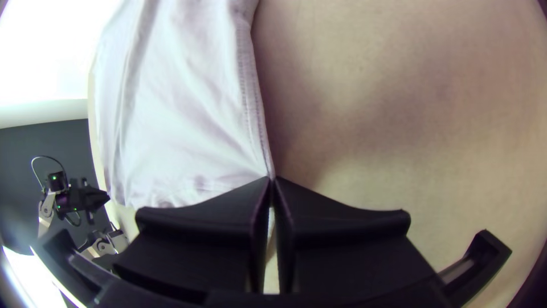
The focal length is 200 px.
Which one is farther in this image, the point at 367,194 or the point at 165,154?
the point at 165,154

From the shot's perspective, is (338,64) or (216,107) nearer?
(338,64)

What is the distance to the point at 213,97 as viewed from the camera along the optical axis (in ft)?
0.456

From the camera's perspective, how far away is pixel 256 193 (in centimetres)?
7.4

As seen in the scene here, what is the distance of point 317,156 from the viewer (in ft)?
0.385

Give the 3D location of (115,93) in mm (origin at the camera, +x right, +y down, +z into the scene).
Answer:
(-273, -63, 256)

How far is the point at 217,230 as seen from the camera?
0.037m

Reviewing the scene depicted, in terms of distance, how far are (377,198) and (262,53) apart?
4.73 inches

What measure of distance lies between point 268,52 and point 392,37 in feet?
0.267

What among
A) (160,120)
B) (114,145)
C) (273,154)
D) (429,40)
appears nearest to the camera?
(429,40)

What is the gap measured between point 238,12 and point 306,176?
0.395 ft

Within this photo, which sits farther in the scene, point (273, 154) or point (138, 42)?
point (138, 42)

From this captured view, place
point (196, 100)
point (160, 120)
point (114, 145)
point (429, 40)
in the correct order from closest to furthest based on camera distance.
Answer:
point (429, 40) < point (196, 100) < point (160, 120) < point (114, 145)

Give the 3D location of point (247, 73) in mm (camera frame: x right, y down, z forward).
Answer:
(-16, -36, 120)

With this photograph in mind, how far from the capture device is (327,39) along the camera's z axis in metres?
0.107

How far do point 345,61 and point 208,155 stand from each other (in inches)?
4.80

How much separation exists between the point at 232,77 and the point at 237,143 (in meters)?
0.045

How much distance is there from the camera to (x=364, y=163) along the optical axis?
10.4 centimetres

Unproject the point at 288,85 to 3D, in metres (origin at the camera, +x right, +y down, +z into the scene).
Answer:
(0.010, -0.029, 0.123)

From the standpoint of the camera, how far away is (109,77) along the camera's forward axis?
288 millimetres

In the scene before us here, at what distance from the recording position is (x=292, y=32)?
0.117 meters

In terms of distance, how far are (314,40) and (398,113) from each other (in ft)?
0.219

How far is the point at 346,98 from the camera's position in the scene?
0.106 metres
